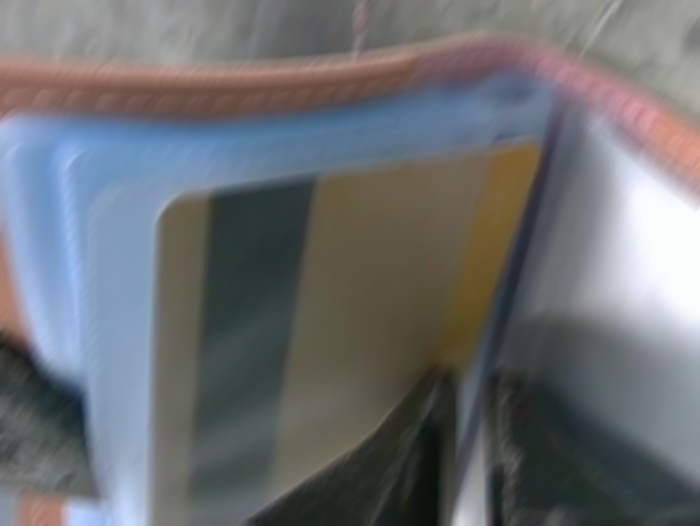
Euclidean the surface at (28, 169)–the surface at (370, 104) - 41 mm
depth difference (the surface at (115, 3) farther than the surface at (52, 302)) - 159 mm
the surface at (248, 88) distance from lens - 113 mm
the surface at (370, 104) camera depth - 119 mm
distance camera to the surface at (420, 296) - 136 mm
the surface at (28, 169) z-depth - 109 mm
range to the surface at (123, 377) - 125 mm
